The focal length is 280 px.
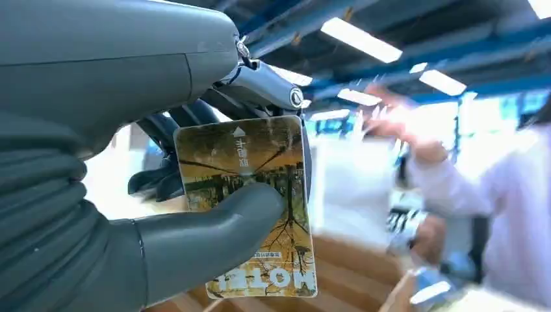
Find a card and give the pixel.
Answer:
(260,169)

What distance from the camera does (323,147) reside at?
0.527m
